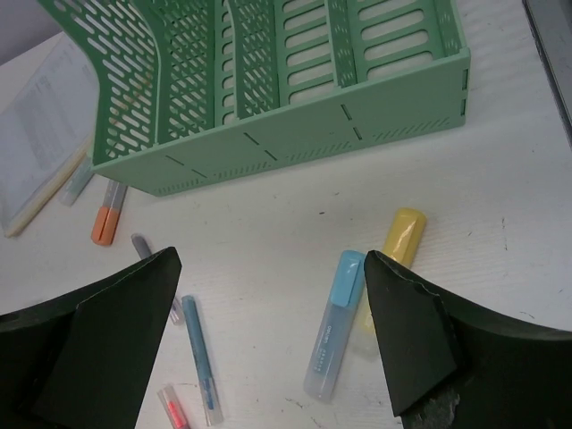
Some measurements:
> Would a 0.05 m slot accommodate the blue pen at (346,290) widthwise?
Yes.
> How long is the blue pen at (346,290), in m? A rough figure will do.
0.12
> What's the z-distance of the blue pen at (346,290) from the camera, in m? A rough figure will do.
0.28
